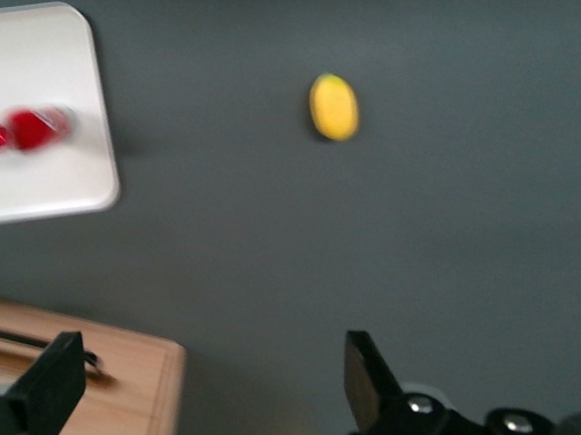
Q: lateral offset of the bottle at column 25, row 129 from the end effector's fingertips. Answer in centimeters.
Left by 22.7 centimeters
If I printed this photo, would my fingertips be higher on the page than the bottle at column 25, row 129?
No
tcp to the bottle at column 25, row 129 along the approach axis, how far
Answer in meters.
0.346 meters
